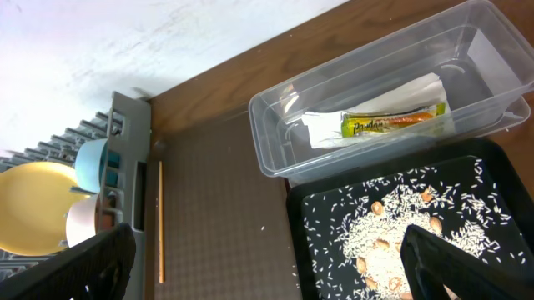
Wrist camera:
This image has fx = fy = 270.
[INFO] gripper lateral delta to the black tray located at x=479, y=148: Right by 26.9 centimeters
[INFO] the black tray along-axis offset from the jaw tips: 23.7 centimeters
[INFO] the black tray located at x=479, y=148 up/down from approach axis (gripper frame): Down by 6.9 centimeters
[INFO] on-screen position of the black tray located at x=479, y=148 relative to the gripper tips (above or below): Above
